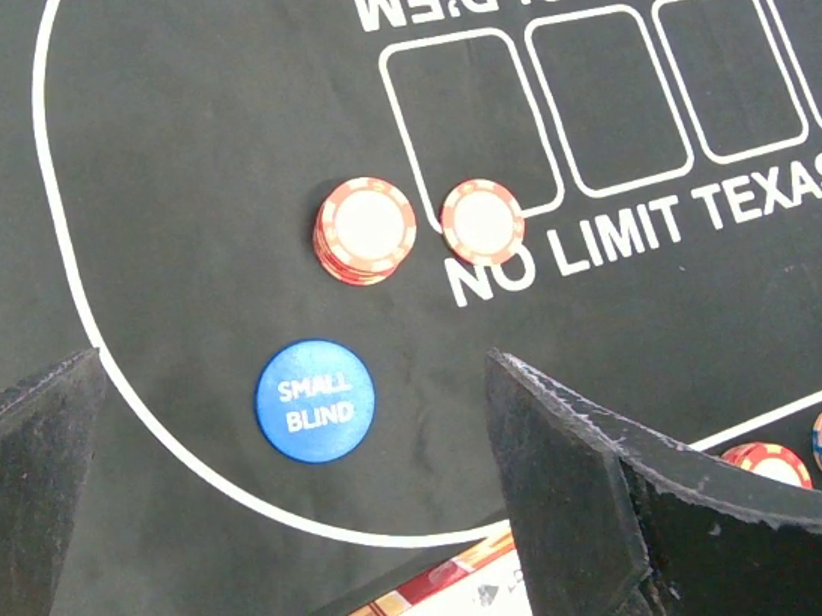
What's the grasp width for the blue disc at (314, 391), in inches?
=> 1.9in, roughly.
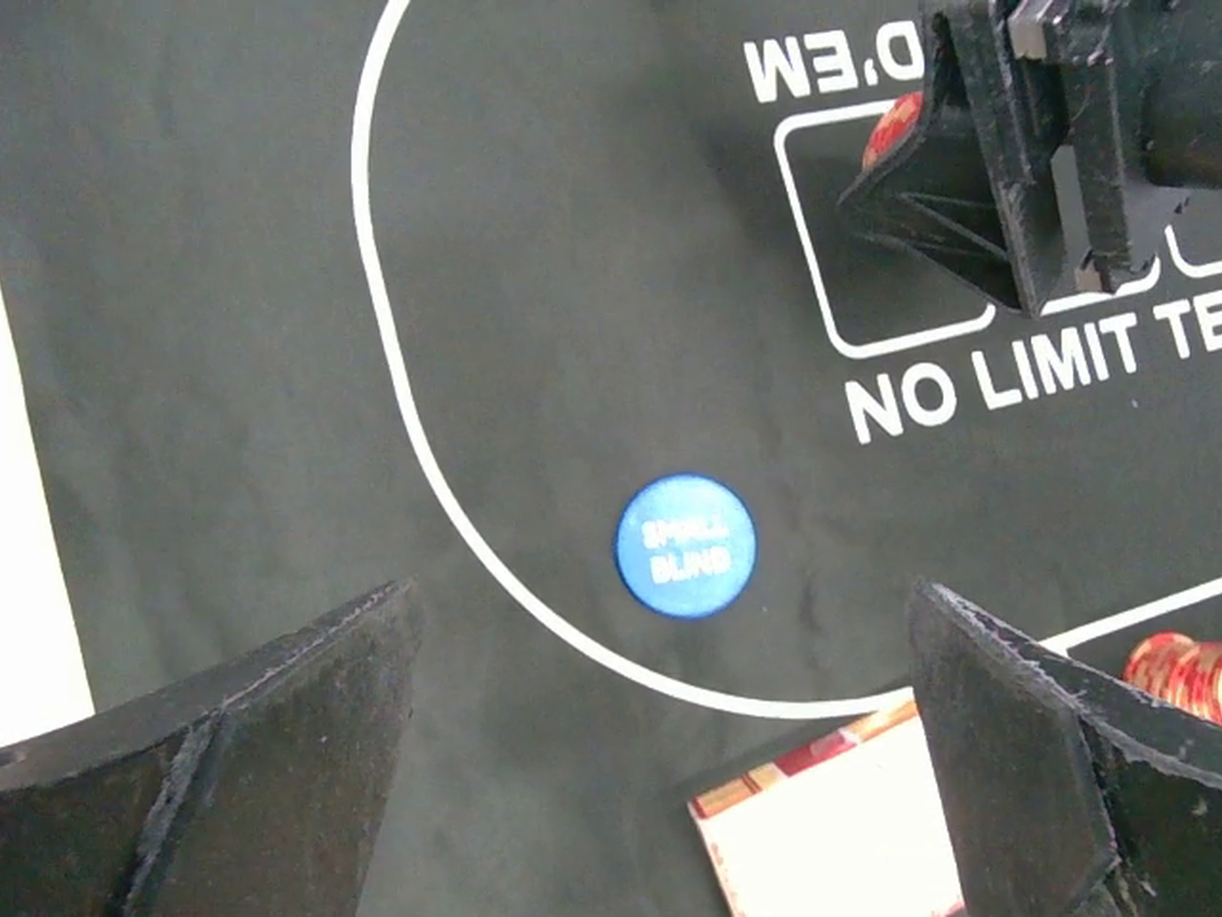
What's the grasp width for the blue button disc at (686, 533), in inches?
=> 1.9in, roughly.
